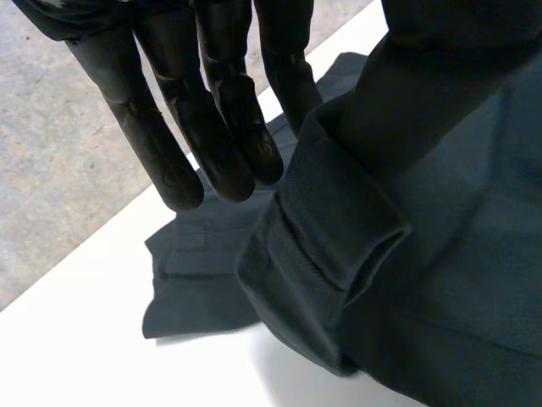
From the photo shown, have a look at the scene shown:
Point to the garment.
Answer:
(339, 246)

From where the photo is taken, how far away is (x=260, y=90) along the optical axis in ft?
2.596
